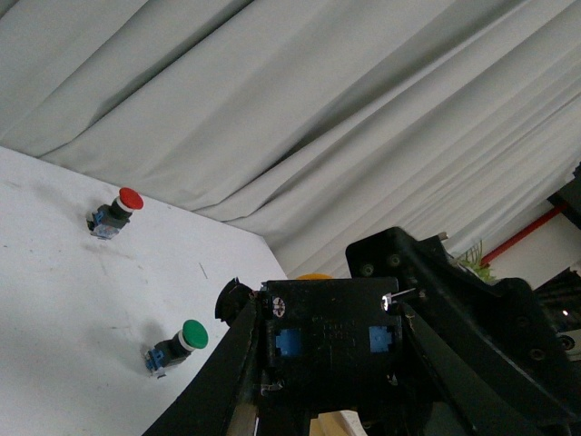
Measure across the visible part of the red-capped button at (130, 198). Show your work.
True span ≈ 3.7 cm
Edge pixels: (120, 188), (140, 208)
Span in the image = √((140 - 120)² + (208 - 188)²) = 28 px
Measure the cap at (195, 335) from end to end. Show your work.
True span ≈ 3.3 cm
Edge pixels: (195, 321), (195, 348)
Span in the image = 348 - 321 = 27 px
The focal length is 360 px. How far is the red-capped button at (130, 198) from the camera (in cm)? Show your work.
Depth = focal length · true span / span in the image = 360 · 3.7 / 28 = 47.6 cm
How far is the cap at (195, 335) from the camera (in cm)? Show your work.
Depth = focal length · true span / span in the image = 360 · 3.3 / 27 = 44.0 cm
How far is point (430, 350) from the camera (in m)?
0.077
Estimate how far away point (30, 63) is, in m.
0.379
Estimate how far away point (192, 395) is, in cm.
6.5
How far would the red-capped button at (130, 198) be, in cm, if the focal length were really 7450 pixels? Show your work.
Depth = focal length · true span / span in the image = 7450 · 3.7 / 28 = 984.5 cm
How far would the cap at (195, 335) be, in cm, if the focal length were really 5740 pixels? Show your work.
Depth = focal length · true span / span in the image = 5740 · 3.3 / 27 = 701.6 cm
